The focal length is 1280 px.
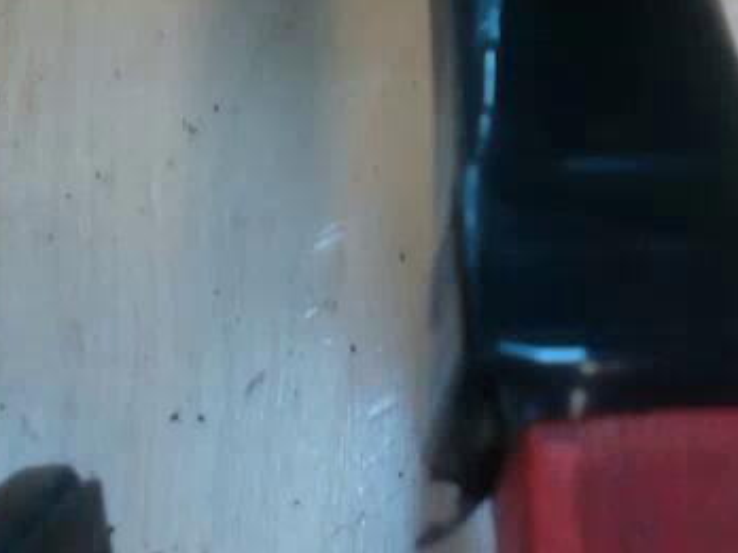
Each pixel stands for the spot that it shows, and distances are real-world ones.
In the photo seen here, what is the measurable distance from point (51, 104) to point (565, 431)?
193mm

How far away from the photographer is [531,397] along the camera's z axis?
0.081 meters

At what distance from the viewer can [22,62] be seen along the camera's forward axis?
25.6cm

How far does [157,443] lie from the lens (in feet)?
0.771

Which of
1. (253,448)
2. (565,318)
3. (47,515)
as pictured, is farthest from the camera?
(253,448)

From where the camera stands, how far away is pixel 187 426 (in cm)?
23.6

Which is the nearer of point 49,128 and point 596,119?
point 596,119

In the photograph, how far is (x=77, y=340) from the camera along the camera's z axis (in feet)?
0.789

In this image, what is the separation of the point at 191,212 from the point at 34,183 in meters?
0.030

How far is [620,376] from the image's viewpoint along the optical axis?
80 millimetres

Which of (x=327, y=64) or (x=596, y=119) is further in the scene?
(x=327, y=64)

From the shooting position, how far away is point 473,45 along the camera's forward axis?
3.62 inches

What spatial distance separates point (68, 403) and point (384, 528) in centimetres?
6.1

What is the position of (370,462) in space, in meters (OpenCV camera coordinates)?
(0.000, 0.034, 0.233)

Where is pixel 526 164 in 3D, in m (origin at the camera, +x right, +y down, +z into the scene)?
(0.011, -0.008, 0.086)

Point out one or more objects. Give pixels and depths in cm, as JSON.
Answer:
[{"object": "pale wooden table", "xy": [88, 132], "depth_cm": 25.2}, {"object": "portafilter", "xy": [620, 132], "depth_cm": 8.6}]

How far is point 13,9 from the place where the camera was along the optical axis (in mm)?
260

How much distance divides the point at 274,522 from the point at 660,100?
158mm
